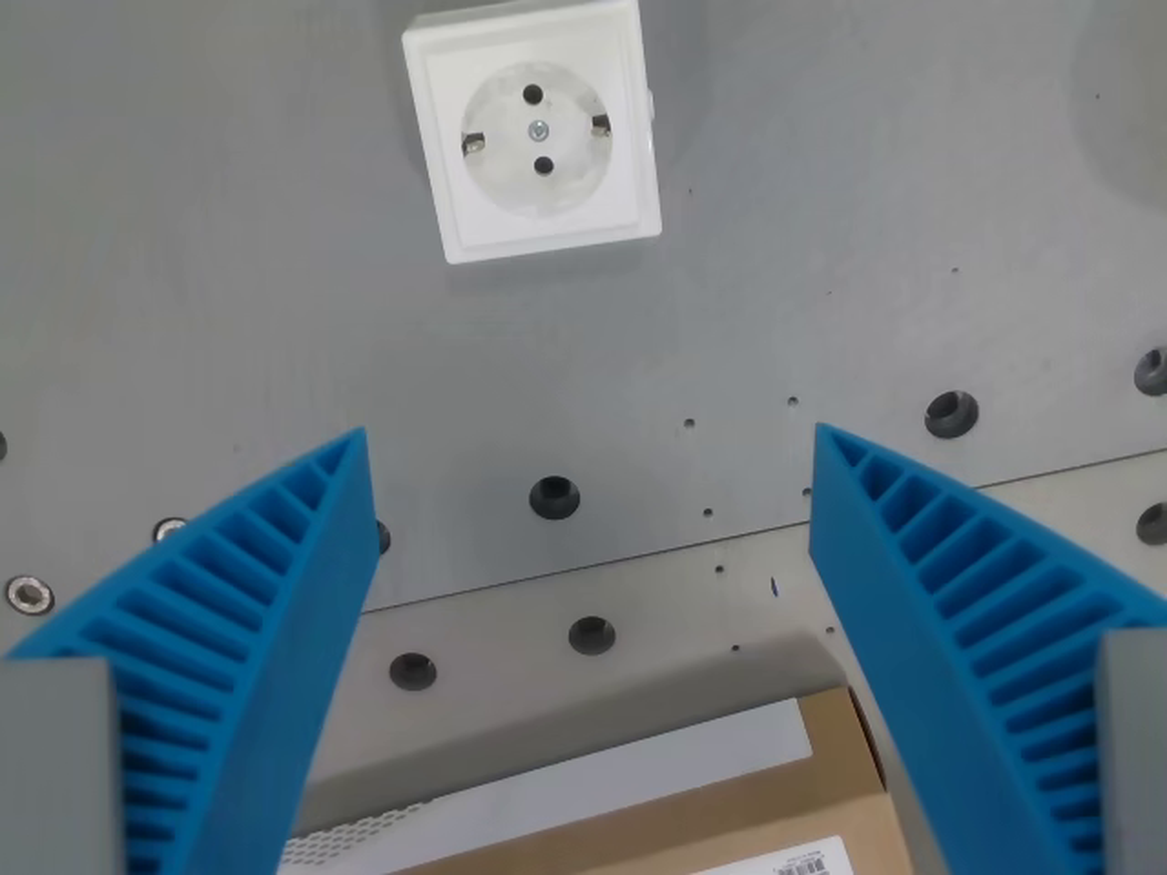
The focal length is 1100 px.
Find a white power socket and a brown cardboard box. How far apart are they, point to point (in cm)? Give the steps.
White power socket: pixel (533, 101), depth: about 30.2 cm
Brown cardboard box: pixel (828, 793), depth: about 38.3 cm
Offset across the image: about 23.6 cm
Depth offset = 38.3 - 30.2 = 8.1 cm
Total distance = sqrt(offset across the image^2 + depth offset^2) = sqrt(23.6^2 + 8.1^2) = 25.0 cm
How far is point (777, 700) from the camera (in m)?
0.433
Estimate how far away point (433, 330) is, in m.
0.365
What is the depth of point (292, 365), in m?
0.369
